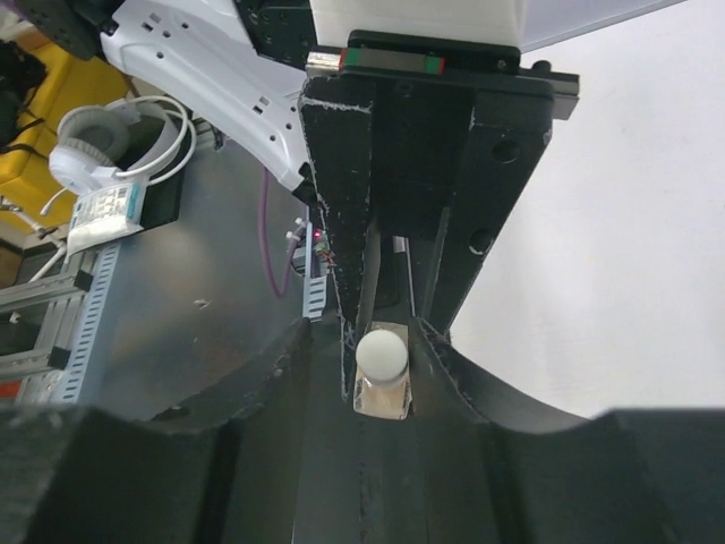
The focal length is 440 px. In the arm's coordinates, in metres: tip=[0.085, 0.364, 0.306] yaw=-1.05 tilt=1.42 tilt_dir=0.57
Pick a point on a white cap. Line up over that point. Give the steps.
White cap: pixel (381, 356)
Going straight down, the gripper lands at: (476, 454)
Gap right in the image ≈ 0.010 m (measured in the arm's xy plane; from this camera angle, the point appears left of the landing spot)
Gap up in the image ≈ -0.014 m (measured in the arm's xy plane; from this camera angle, the point appears above the landing spot)
Image right, in the arm's axes = (cos(yaw), sin(yaw)) = (cos(-1.05), sin(-1.05)) = (0.498, -0.867)
Image up, in the arm's axes = (-sin(yaw), cos(yaw)) = (0.867, 0.498)
Move = gap right × image right + gap up × image up = 0.010 × (0.498, -0.867) + (-0.014) × (0.867, 0.498) = (-0.007, -0.016) m
New position = tip + move = (0.085, 0.364) + (-0.007, -0.016) = (0.078, 0.348) m
Distance to move = √((-0.007)² + (-0.016)²) = 0.017 m
Lined up before moving (within 0.02 m)? 0.017 < 0.02, so yes
